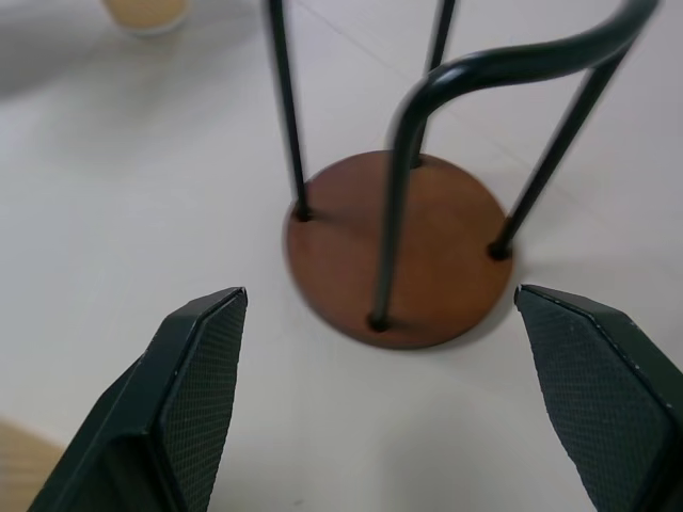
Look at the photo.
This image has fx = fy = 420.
<question>What's the camera's distance to pixel x=541, y=69? [meters]</question>
<answer>About 0.079 metres.</answer>
<question>pixel x=290, y=301 vs pixel x=571, y=408, which is further away</question>
<answer>Pixel x=290, y=301.</answer>
<question>Pixel x=633, y=338 is how far from the camera? [meters]</question>
<answer>About 0.070 metres.</answer>
